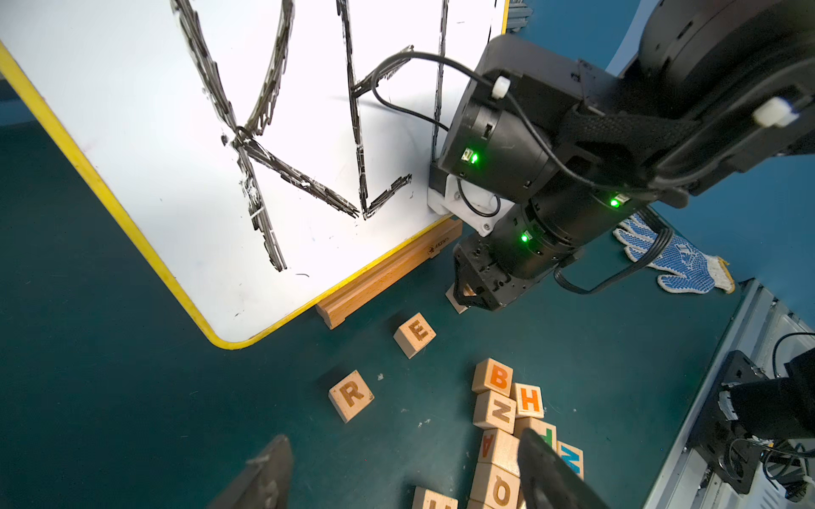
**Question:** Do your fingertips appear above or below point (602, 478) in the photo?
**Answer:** Above

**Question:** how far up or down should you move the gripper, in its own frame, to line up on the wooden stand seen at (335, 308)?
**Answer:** Down 5.1 cm

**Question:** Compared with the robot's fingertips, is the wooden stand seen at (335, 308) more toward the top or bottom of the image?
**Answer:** Top

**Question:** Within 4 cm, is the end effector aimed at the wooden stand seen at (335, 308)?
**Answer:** No

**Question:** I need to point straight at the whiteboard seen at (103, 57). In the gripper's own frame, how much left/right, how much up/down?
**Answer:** Left 12.6 cm, up 10.9 cm

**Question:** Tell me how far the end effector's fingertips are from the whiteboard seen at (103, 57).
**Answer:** 18.6 cm

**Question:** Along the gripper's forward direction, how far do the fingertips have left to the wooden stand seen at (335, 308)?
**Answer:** 14.3 cm

